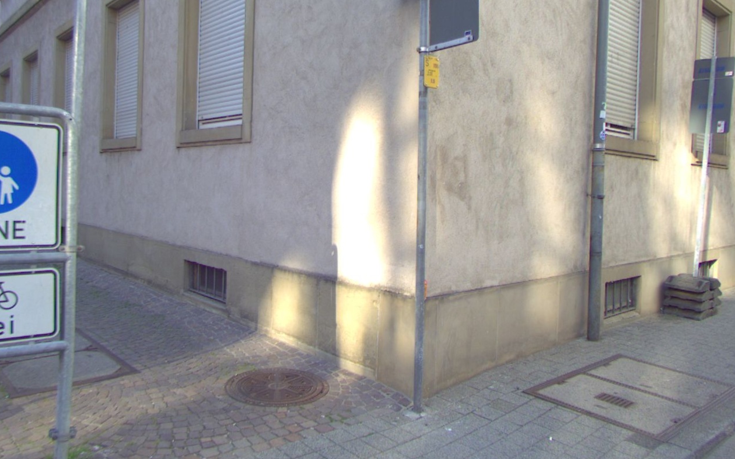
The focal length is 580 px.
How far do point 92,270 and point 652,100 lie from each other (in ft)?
26.2

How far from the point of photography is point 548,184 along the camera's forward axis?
537 cm

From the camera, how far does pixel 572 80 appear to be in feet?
18.1

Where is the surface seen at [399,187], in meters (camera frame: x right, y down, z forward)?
(0.22, -0.30, 4.31)

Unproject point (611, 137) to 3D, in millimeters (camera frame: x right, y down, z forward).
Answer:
(2451, -904, 6141)

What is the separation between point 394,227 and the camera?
4343 millimetres

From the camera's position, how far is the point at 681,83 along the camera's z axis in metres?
7.60

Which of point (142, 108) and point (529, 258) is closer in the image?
point (529, 258)

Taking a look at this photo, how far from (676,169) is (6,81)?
1560 centimetres

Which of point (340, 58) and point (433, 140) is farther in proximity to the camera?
point (340, 58)

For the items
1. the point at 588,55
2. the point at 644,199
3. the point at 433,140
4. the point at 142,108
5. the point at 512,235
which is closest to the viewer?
the point at 433,140

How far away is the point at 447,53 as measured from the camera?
13.8 feet

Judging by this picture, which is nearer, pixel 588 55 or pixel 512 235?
pixel 512 235

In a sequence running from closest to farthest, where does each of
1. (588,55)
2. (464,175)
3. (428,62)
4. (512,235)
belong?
(428,62)
(464,175)
(512,235)
(588,55)

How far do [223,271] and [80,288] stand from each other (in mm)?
2647

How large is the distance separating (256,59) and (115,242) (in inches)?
169

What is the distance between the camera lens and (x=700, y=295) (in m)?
7.23

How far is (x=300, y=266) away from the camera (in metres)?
5.15

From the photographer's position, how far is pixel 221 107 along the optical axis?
6.45 metres

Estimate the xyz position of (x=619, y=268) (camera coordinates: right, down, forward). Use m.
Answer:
(2.64, 0.38, 6.50)

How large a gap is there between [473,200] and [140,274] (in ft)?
16.7

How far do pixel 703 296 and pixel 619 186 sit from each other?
1.86 metres

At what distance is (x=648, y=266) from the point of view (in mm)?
7086
